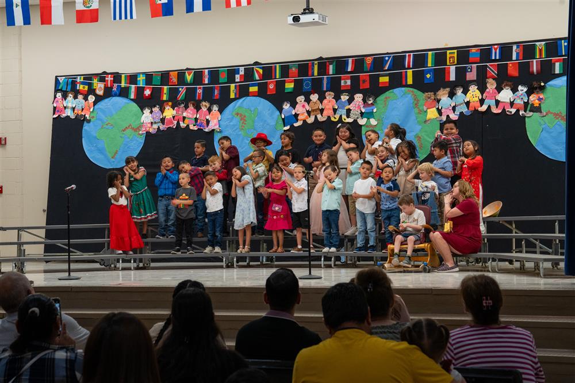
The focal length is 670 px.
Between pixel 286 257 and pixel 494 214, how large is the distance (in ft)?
10.6

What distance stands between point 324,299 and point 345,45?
8377 millimetres

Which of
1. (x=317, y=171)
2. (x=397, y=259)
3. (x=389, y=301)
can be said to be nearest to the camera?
(x=389, y=301)

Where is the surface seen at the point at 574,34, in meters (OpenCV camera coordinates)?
(1.55, -0.85, 3.61)

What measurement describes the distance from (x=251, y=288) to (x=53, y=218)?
677 centimetres

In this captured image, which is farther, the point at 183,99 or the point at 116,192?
the point at 183,99

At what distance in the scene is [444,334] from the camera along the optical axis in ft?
8.57

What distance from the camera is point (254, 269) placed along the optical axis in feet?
28.2

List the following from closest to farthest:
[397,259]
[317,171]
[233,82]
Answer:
[397,259], [317,171], [233,82]

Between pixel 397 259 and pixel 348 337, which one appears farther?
pixel 397 259

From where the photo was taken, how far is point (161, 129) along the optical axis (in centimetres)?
1151

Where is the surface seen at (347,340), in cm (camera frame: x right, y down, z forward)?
(23, 57, 257)

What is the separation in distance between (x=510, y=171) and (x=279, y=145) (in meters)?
3.57

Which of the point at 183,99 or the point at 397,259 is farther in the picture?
the point at 183,99

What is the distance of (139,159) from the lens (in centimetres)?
1162

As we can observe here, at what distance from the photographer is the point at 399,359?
2.48 meters

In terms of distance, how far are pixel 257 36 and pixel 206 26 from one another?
0.98m

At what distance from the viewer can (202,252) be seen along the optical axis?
9.31 meters

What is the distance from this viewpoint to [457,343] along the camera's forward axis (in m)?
3.02

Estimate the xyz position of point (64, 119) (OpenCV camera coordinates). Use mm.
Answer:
(-4013, -1296, 12023)

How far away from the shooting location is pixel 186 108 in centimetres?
1135

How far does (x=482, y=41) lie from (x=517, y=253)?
3.96 m

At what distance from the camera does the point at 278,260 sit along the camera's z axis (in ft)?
33.4
